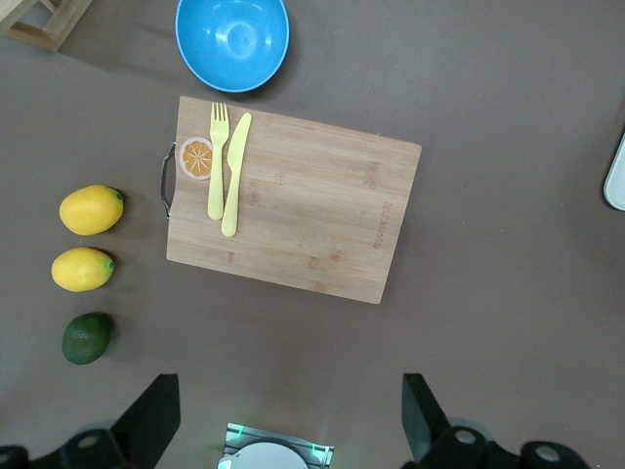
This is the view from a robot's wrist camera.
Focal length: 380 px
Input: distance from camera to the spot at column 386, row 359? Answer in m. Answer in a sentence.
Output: The z-distance from the camera to the spot at column 386, row 359 is 0.605 metres.
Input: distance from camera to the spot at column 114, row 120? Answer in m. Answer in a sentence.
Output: The z-distance from the camera to the spot at column 114, row 120 is 0.526 metres.
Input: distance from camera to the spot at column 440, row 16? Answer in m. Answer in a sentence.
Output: The z-distance from the camera to the spot at column 440, row 16 is 0.464 metres.
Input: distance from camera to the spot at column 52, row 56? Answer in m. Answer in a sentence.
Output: The z-distance from the camera to the spot at column 52, row 56 is 0.506 metres.
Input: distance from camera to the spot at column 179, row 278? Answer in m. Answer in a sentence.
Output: The z-distance from the camera to the spot at column 179, row 278 is 0.588 metres.
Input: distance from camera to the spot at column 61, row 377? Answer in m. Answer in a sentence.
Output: The z-distance from the camera to the spot at column 61, row 377 is 0.657 metres.
